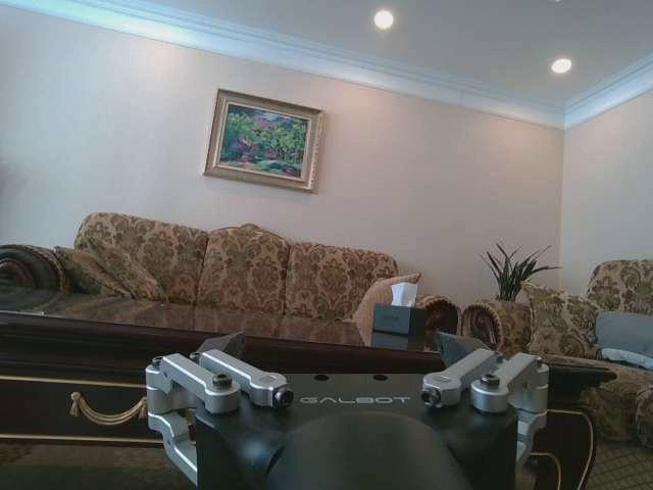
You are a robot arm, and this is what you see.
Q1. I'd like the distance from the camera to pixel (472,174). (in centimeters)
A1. That's 319.4 cm.

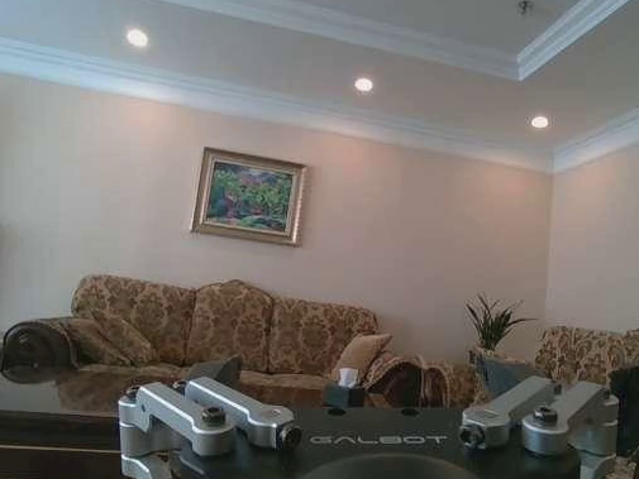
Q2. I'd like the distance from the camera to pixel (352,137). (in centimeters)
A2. That's 389.6 cm.

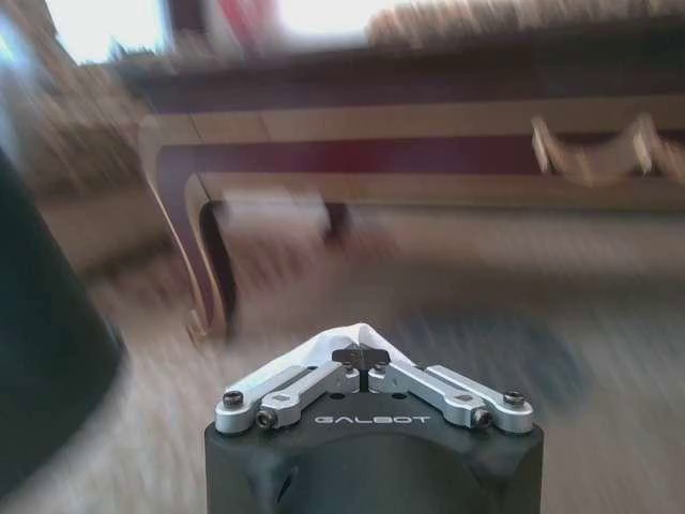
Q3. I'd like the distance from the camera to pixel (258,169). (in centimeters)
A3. That's 64.1 cm.

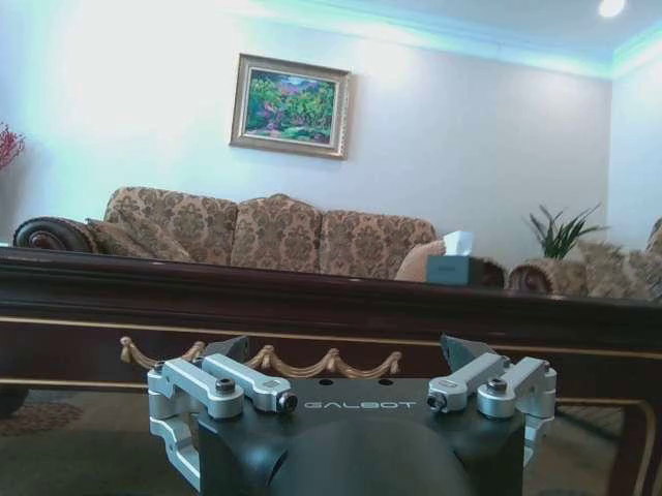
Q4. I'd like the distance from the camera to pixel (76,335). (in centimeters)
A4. That's 60.1 cm.

